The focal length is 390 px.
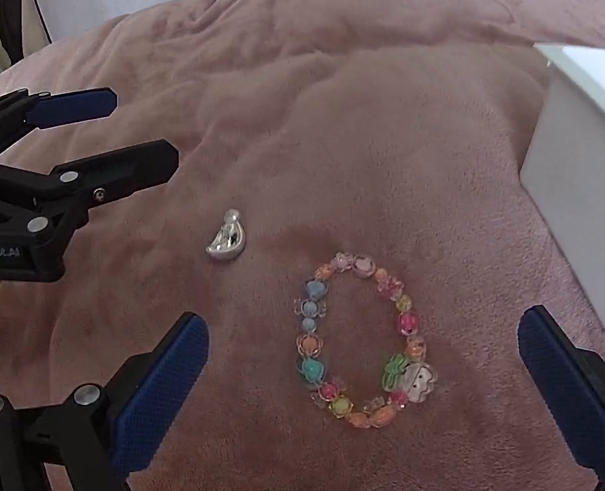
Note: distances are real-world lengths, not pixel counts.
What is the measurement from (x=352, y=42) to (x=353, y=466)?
1.039 ft

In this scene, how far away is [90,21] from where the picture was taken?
125.7 cm

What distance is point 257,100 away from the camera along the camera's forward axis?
27.3 centimetres

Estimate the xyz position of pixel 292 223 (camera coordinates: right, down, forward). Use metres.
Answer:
(-0.006, -0.012, 0.214)

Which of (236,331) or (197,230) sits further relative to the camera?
(197,230)

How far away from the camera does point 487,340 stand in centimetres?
16.3

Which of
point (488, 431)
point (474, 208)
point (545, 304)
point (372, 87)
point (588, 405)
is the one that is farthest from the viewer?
point (372, 87)

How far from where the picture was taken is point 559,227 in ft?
0.605

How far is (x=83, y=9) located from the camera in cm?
120.0

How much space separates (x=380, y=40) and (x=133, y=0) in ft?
4.752

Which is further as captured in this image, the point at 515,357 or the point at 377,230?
the point at 377,230

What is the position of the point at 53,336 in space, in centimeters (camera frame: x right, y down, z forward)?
(-15.5, 6.0, 19.7)

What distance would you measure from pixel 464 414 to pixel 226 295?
0.129 metres

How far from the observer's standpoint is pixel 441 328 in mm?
171

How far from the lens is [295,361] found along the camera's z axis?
17.5cm

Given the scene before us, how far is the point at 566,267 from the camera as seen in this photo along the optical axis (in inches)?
6.99

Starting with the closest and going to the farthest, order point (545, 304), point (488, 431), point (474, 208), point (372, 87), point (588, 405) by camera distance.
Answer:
point (588, 405) < point (488, 431) < point (545, 304) < point (474, 208) < point (372, 87)

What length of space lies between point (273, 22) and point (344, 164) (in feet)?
0.620

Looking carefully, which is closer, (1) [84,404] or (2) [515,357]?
(1) [84,404]

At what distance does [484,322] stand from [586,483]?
0.098 metres

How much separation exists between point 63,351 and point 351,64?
0.296 meters

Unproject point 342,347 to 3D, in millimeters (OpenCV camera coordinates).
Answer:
(18, 48, 176)

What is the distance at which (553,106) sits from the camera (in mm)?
162
